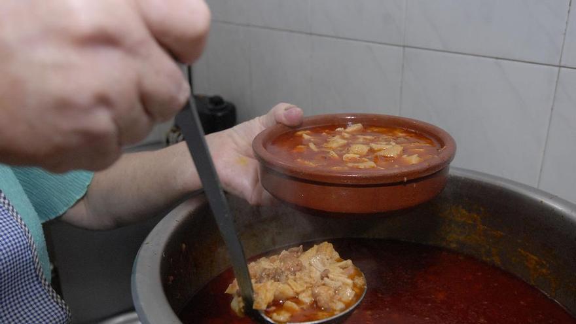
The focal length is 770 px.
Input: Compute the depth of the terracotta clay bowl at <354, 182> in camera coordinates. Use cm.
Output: About 60.7 cm from the camera.
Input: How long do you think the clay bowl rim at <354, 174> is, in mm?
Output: around 164 mm
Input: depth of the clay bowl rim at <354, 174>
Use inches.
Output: 23.9 in.
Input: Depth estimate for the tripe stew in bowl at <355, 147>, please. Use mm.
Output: It's roughly 668 mm from the lens.
